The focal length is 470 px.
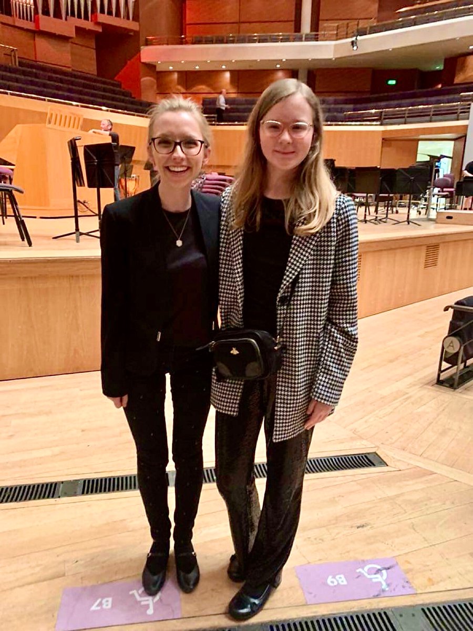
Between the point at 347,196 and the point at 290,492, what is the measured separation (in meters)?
0.68

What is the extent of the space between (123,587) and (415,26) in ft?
48.0

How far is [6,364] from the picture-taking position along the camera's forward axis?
2.51 m

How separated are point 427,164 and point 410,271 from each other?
3164 millimetres

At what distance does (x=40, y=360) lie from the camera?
2.58 m

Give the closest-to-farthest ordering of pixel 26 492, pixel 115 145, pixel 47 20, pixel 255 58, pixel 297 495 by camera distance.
pixel 297 495 → pixel 26 492 → pixel 115 145 → pixel 47 20 → pixel 255 58

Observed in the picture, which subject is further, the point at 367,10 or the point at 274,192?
the point at 367,10

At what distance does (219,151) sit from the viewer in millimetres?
13023

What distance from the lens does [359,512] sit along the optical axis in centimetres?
156

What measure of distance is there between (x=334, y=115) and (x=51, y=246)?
1183 cm

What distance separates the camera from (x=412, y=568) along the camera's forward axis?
1.33 metres

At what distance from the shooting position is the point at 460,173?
10.9 metres

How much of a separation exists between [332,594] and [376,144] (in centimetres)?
1238

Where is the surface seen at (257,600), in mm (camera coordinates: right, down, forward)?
(51, 704, 1171)

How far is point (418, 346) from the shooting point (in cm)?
337

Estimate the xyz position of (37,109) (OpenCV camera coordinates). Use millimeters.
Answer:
(-3474, -3584, 8258)

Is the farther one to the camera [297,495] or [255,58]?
[255,58]

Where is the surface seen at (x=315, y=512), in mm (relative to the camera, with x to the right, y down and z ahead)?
(262, 652, 1567)

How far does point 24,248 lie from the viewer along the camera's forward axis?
9.35ft

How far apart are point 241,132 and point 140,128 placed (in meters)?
3.47

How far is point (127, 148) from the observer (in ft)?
12.7

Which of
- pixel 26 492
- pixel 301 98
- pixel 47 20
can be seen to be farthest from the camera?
pixel 47 20

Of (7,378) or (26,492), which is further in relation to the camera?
(7,378)
